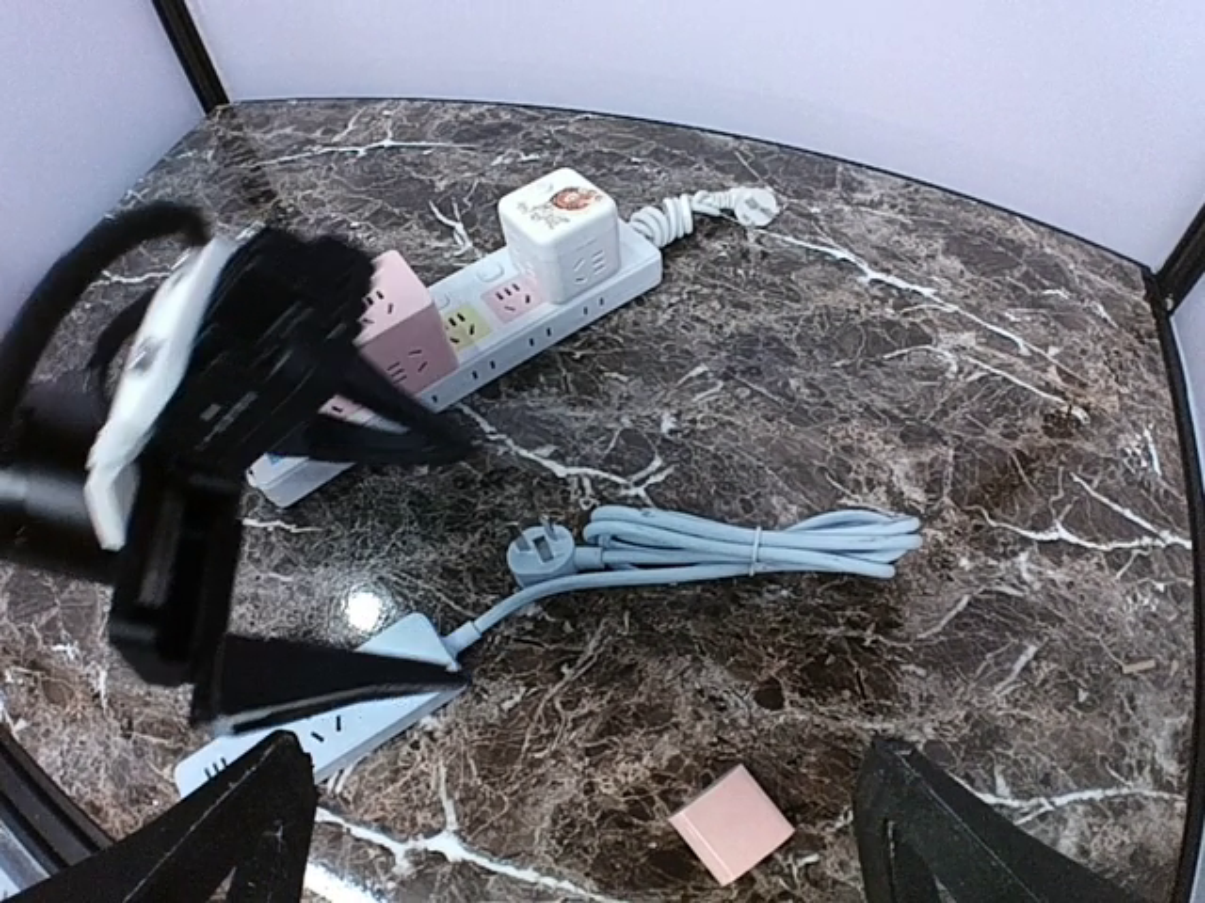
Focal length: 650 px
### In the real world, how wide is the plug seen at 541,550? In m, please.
Approx. 0.036 m

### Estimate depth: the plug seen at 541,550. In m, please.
Approx. 0.327 m

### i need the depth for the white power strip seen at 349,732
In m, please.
Approx. 0.287 m

